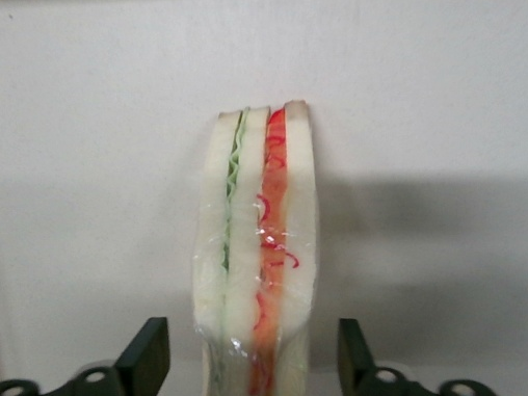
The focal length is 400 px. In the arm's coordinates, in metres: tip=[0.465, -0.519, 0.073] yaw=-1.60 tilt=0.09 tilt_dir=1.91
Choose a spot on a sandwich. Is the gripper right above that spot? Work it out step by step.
Sandwich: at (256, 271)
Spot straight below the gripper: (255, 333)
Error right in the picture: about 0.003 m
Error up in the picture: about 0.031 m
Picture right, in the arm's axes = (cos(yaw), sin(yaw)) = (cos(-1.60), sin(-1.60)) = (-0.029, -1.000)
Picture up, in the arm's axes = (-sin(yaw), cos(yaw)) = (1.000, -0.029)
Move = error right * picture right + error up * picture up = 0.003 * (-0.029, -1.000) + 0.031 * (1.000, -0.029) = (0.031, -0.004) m
Goal = tip + move = (0.465, -0.519) + (0.031, -0.004) = (0.496, -0.523) m
Distance to move = sqrt(0.031^2 + (-0.004)^2) = 0.031 m
Lined up (within 0.02 m)? 0.031 >= 0.02, so no
